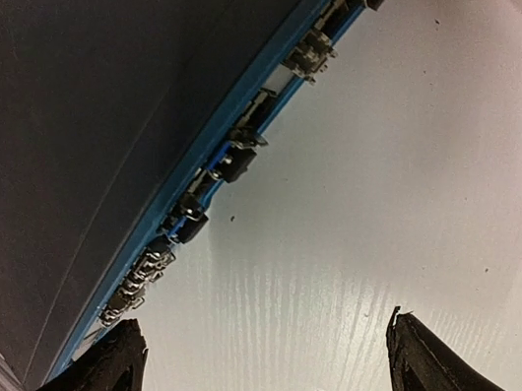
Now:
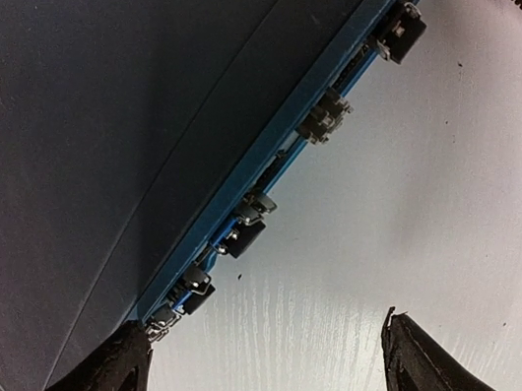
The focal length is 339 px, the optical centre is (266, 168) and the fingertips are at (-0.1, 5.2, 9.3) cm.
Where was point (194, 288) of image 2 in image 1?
[189, 214]
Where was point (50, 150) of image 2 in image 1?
[62, 91]
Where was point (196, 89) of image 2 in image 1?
[198, 25]
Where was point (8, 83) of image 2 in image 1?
[24, 38]
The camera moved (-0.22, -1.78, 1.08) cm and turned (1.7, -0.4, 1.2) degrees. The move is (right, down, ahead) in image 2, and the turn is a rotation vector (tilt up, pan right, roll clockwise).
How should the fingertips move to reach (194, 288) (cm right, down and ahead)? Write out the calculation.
Same point in image 1: (189, 214)
Lens distortion: too large to triangulate
Depth ≈ 9.8 cm
Right of the camera ≈ -2.2 cm
Down from the camera ≈ 3.7 cm
From the fingertips = (right, down, depth) − fingertips = (-2.2, 3.7, 9.8) − (-0.1, 5.2, 9.3) = (-2.1, -1.5, 0.5) cm
Between the fingers? maybe
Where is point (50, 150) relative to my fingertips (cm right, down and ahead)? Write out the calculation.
Same point in image 1: (62, 91)
Lens distortion: too large to triangulate
Depth ≈ 10.5 cm
Right of the camera ≈ -7.8 cm
Down from the camera ≈ -0.6 cm
From the fingertips = (right, down, depth) − fingertips = (-7.8, -0.6, 10.5) − (-0.1, 5.2, 9.3) = (-7.7, -5.8, 1.2) cm
Between the fingers? no
